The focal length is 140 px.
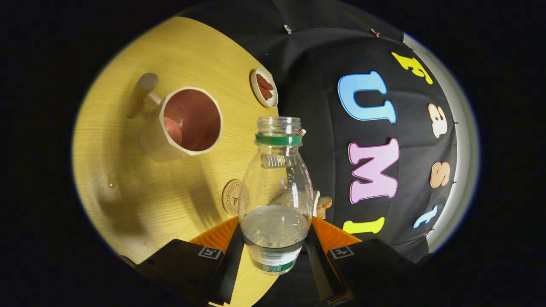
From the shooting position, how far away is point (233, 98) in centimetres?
37.2

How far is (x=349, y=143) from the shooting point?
572 millimetres

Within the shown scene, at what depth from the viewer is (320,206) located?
0.395m

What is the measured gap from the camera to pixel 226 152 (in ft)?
0.985

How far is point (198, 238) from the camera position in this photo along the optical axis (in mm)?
82

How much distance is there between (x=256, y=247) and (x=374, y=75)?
2.858 ft

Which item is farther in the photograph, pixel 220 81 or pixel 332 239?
pixel 220 81

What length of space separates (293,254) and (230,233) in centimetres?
6.2

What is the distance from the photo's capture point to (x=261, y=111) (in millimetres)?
516

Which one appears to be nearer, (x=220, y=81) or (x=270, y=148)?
(x=270, y=148)

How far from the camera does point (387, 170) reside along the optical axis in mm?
515

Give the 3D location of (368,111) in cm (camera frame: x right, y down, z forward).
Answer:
(43.0, -25.6, 51.6)

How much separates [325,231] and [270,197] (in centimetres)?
6.3

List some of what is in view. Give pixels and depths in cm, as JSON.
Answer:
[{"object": "bottle", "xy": [276, 192], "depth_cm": 9.2}]

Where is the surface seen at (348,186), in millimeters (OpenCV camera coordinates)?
(342, 152, 594)

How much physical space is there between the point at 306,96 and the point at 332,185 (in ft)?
1.681

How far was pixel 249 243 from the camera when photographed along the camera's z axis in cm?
10.1

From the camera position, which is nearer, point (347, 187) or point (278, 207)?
point (278, 207)
